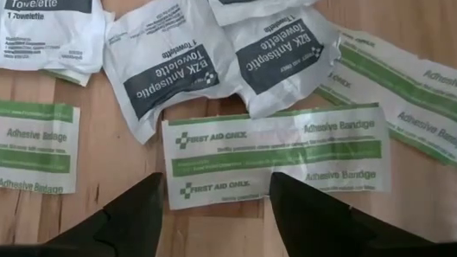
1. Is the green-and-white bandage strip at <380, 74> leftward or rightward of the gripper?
Right.
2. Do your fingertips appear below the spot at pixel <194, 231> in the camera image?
No.
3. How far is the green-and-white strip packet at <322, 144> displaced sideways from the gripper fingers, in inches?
Right: 1.7 in.
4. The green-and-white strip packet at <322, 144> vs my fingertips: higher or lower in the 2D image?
Higher.
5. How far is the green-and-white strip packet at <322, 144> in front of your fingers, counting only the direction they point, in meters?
0.010 m.
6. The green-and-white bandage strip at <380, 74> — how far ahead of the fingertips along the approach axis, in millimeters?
23 mm.
